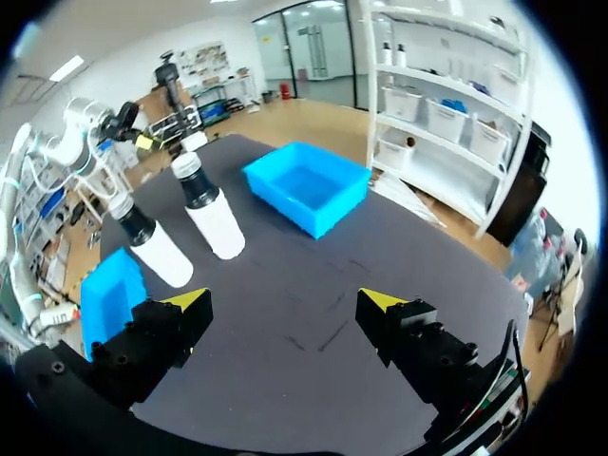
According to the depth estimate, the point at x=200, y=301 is nine centimetres from the camera.
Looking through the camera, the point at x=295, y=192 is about forty-six centimetres away.
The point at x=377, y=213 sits thirty-nine centimetres from the camera.
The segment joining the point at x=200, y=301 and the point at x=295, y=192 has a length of thirty-nine centimetres.
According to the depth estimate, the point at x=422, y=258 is thirty centimetres from the camera.
